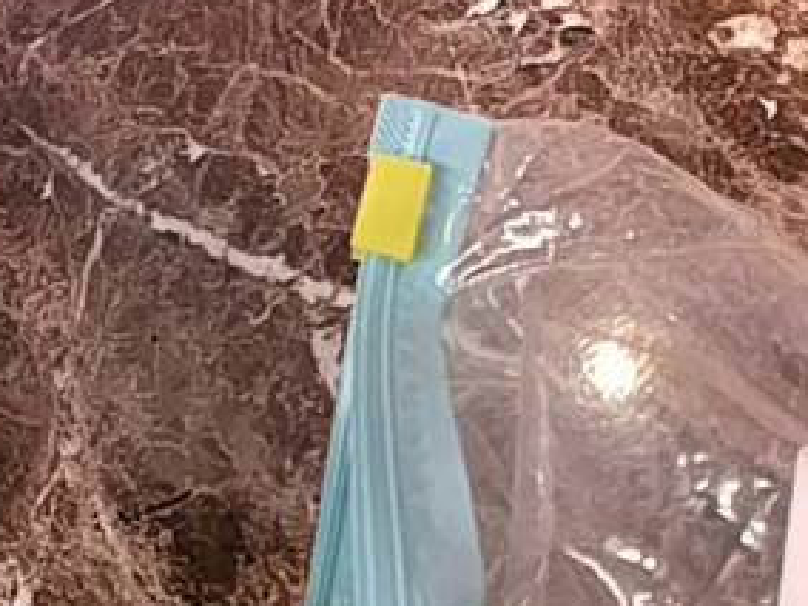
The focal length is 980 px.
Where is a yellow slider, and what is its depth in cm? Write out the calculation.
Position in the image: (391, 211)
Endpoints: (381, 257), (403, 160)
Size in the image = sqrt((403 - 381)^2 + (257 - 160)^2) = 99 px
Real size ≈ 1.4 cm
Distance from the camera = focal length * real size / size in the image = 980 * 1.4 / 99 = 13.9 cm
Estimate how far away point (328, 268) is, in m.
0.25
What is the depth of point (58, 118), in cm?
34.7
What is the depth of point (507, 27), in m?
0.24
